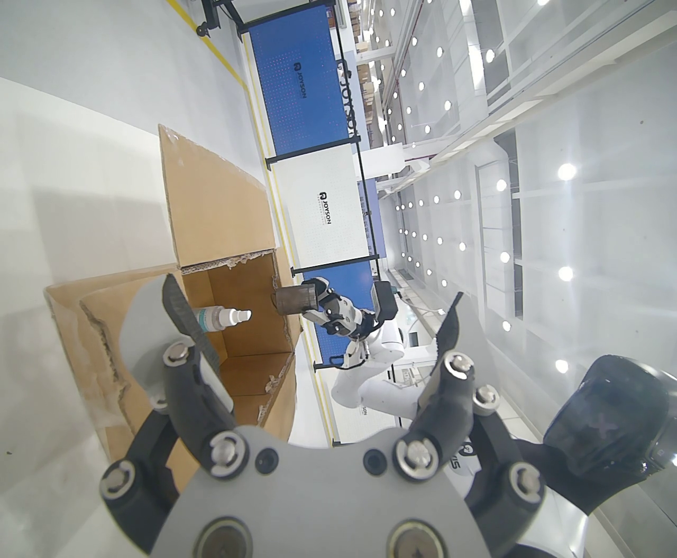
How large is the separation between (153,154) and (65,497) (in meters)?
0.481

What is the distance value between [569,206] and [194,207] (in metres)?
5.102

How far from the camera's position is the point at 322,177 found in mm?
2927

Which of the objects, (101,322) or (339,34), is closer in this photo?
(101,322)

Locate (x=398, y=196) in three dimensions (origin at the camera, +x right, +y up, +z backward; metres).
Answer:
(2.230, 2.578, -7.483)

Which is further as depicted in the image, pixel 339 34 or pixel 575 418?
pixel 339 34

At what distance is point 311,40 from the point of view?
2.608m

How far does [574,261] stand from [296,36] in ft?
15.722

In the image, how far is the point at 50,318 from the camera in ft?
0.772

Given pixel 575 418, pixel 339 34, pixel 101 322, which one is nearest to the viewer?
pixel 101 322

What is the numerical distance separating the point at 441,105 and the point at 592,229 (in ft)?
12.844

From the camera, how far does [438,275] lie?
23.422 ft

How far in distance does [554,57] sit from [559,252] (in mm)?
2718

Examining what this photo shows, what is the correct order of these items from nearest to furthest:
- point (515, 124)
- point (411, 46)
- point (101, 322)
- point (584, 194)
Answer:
point (101, 322) < point (584, 194) < point (515, 124) < point (411, 46)

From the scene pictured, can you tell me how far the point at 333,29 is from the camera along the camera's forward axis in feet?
8.500

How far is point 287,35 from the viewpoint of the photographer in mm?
2627

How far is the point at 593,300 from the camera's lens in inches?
132.95

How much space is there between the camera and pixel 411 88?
6.324 m

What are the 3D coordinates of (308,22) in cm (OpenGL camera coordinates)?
(-16.8, 281.5, -256.0)

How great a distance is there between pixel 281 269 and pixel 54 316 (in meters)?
0.346

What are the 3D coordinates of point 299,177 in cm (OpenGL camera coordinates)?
(-28.4, 125.3, -296.9)

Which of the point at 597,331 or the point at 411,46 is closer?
the point at 597,331

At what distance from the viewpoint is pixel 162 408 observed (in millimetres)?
81
